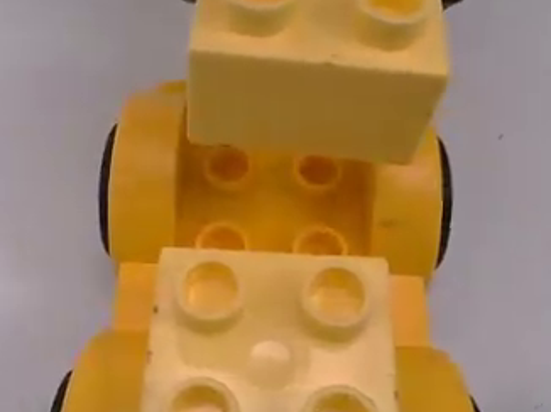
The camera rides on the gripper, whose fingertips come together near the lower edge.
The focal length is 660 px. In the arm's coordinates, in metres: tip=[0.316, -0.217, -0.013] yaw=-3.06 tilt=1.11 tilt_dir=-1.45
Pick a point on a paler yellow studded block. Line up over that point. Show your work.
Paler yellow studded block: pixel (320, 54)
Where the gripper would land: (234, 392)
Error right in the picture ~ 0.013 m
Error up in the picture ~ 0.028 m
Picture right, in the arm's axes = (cos(yaw), sin(yaw)) = (cos(-3.06), sin(-3.06)) = (-0.997, -0.082)
Picture up, in the arm's axes = (-sin(yaw), cos(yaw)) = (0.082, -0.997)
Move = error right * picture right + error up * picture up = 0.013 * (-0.997, -0.082) + 0.028 * (0.082, -0.997) = (-0.011, -0.029) m
Target = tip + move = (0.316, -0.217) + (-0.011, -0.029) = (0.305, -0.246) m
Length of the move = sqrt((-0.011)**2 + (-0.029)**2) = 0.031 m
Already lined up (within 0.02 m)? 0.031 >= 0.02, so no
